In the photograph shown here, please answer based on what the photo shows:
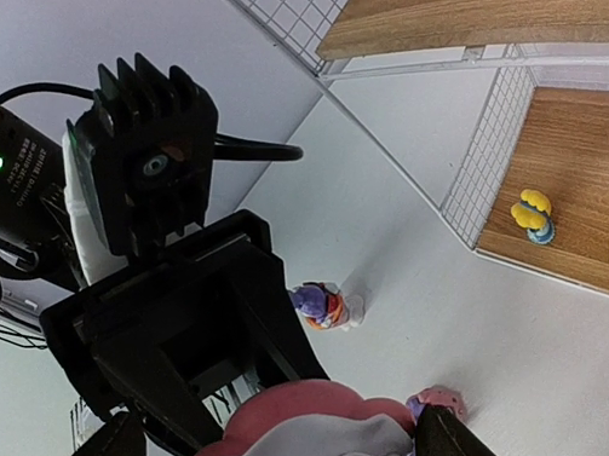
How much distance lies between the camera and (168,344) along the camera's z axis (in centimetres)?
14.2

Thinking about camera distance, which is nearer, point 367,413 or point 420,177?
point 367,413

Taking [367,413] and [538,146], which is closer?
[367,413]

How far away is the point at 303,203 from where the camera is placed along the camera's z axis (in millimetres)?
587

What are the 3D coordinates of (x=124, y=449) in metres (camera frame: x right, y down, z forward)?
(-0.040, 0.051, 0.080)

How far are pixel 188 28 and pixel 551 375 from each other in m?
0.612

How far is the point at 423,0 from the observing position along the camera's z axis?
16.6 centimetres

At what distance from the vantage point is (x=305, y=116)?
2.311 ft

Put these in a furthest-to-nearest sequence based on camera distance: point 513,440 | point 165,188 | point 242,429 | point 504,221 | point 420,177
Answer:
point 420,177, point 504,221, point 513,440, point 165,188, point 242,429

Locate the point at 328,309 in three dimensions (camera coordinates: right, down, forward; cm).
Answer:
(2.3, 7.7, 39.3)

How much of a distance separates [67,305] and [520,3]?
199 mm

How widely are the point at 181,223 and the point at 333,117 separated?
534 millimetres

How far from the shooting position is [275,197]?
0.642 m

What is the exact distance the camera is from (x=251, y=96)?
2.106ft

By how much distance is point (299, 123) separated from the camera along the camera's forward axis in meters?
0.703

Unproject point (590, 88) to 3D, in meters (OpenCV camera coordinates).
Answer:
(0.285, -0.136, 0.331)

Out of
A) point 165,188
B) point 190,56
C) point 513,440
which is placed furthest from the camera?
point 190,56

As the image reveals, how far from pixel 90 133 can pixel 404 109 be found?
49.5cm

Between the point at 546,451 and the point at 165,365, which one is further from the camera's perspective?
the point at 546,451

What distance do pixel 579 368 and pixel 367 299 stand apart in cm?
22.9

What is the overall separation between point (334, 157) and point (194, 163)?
483mm

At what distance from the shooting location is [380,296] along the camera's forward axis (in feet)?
1.394

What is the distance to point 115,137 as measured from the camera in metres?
0.087
